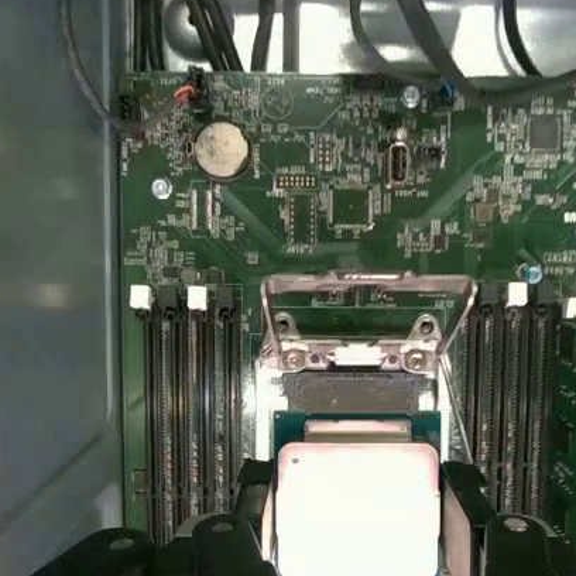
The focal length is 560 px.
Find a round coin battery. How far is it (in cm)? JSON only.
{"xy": [218, 150], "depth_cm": 20.9}
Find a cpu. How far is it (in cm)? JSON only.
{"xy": [359, 517], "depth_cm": 14.2}
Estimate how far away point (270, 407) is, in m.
0.220
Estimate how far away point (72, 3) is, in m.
0.178
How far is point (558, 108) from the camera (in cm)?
21.6
